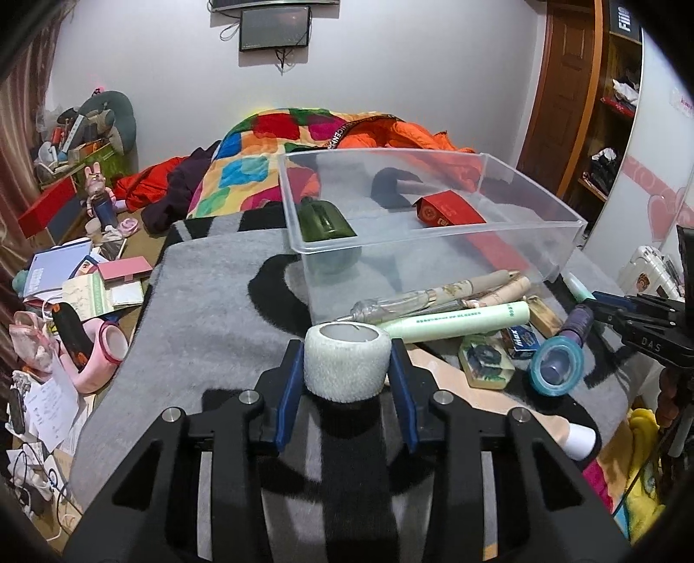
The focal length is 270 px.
How far off is point column 347, row 269 from whoever took this picture?
About 13.5 cm.
Q: distance between point column 483, row 387 and point column 242, row 403?
About 12.6 cm.
I want to know how far point column 290, row 132 is from point column 451, row 108.
About 154.0 cm.
